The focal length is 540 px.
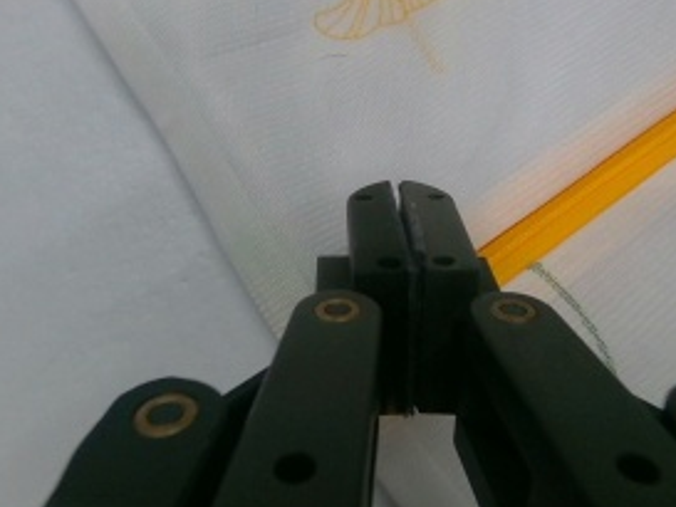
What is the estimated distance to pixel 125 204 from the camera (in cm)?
12.7

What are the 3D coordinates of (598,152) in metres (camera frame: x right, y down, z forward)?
(0.061, -0.024, 0.124)

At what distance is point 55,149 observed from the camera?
13.0 centimetres

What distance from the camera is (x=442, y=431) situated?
0.323ft

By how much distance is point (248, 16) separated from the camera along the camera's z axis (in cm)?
13.0

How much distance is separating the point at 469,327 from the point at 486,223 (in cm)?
5.3

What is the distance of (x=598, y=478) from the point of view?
4.8 centimetres

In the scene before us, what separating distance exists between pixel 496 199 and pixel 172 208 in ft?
0.25

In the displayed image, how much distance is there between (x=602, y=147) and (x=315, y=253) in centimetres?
7.2

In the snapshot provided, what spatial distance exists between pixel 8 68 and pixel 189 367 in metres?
0.09

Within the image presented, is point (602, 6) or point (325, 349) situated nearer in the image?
point (325, 349)

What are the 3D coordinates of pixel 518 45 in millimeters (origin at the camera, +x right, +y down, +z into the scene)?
(44, -50, 127)

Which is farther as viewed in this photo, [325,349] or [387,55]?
[387,55]

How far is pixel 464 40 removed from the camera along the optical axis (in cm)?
12.8

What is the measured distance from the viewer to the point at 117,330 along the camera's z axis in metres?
0.12

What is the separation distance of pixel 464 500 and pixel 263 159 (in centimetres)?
8.3

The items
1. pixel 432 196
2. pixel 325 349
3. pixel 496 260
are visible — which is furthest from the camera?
pixel 496 260

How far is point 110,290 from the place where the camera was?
123 mm

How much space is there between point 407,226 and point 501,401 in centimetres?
3.5

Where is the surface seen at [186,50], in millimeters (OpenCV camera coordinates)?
(-37, -49, 131)

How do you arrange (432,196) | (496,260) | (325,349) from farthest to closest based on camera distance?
(496,260)
(432,196)
(325,349)

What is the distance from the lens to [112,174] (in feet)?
0.42

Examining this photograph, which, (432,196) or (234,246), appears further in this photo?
(234,246)
